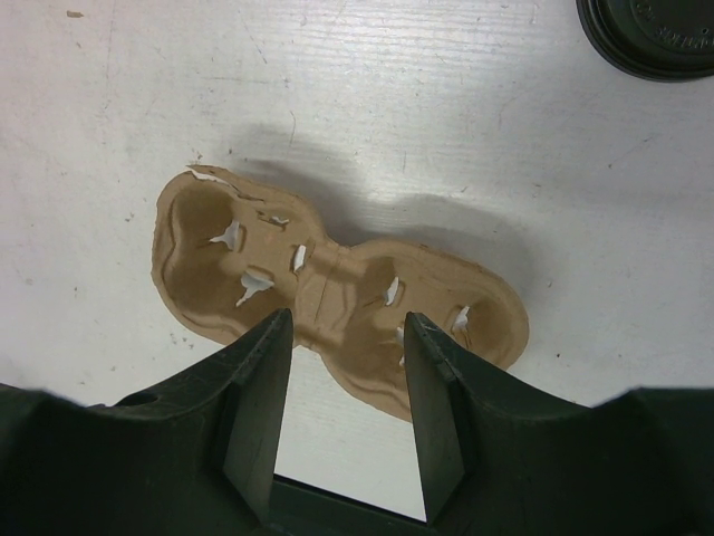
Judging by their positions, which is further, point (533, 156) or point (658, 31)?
point (533, 156)

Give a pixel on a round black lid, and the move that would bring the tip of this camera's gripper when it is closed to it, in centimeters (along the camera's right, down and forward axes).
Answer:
[653, 34], offset (12.3, -11.2, 2.5)

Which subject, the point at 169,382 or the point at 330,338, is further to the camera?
the point at 330,338

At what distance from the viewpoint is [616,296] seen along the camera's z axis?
0.775ft

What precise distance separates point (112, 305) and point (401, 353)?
9.68 inches

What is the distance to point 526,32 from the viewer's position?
0.20 m

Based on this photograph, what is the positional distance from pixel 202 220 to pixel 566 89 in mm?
207

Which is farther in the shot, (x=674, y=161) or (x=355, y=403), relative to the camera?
(x=355, y=403)

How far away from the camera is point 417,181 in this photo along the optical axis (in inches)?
9.64

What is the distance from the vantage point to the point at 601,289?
237 millimetres

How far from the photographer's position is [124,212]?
1.042ft

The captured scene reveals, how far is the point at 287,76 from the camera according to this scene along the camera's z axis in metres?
0.24

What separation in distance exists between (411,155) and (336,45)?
70mm

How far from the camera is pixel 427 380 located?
102 mm

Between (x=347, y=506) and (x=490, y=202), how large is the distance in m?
0.28

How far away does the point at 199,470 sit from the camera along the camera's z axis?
61 mm

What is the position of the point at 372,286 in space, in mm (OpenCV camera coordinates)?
(10, 11, 253)

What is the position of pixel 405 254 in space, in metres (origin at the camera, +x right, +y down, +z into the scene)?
(0.025, -0.006, 0.217)
